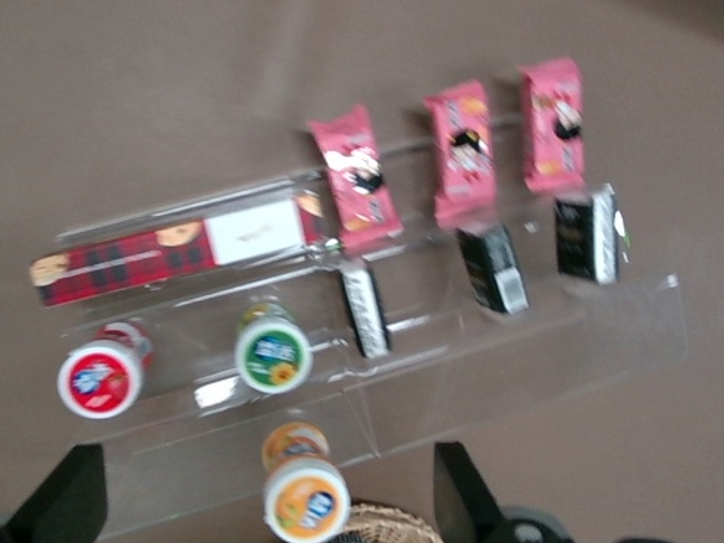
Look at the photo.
Projected onto the approach axis, the distance from the fingertips to the orange-lidded cup near (306, 501) comes to 20.0 centimeters.
According to the wrist camera, the orange-lidded cup near (306, 501) sits relative to the claw's center line at 13.6 centimeters down.
